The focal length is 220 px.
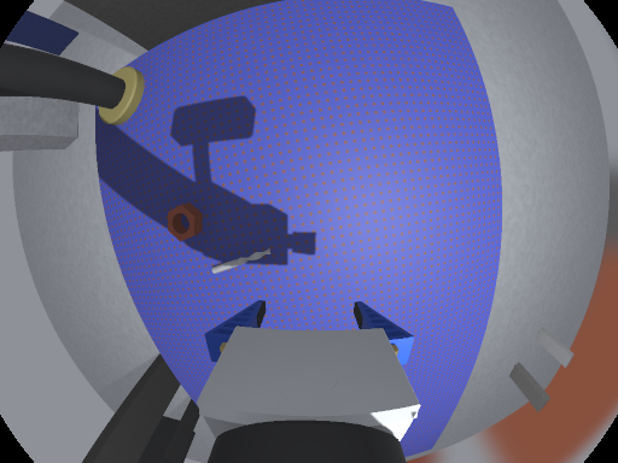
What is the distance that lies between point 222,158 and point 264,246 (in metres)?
0.113

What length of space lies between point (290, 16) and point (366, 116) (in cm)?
16.9

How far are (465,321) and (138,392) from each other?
1.956m

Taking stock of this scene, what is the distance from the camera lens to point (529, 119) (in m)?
0.965

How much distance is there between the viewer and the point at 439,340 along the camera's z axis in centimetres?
28.5

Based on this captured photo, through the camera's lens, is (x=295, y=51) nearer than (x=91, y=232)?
Yes

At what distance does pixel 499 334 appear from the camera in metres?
1.396

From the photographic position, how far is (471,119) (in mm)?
210

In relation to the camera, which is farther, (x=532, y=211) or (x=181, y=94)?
(x=532, y=211)

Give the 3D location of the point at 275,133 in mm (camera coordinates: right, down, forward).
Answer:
(-36, -106, 224)

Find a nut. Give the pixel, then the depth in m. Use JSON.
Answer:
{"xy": [178, 223], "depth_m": 0.241}

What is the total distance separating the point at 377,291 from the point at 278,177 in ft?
0.592

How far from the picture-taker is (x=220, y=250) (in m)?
0.256

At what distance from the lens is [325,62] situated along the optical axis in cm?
20.3

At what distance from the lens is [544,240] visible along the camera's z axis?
1.181 m

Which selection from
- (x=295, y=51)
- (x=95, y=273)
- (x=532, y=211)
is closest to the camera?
(x=295, y=51)

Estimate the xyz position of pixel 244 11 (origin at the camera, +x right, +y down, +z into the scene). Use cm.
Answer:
(-8.5, -28.9, 18.2)

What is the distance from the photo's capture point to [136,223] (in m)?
0.251
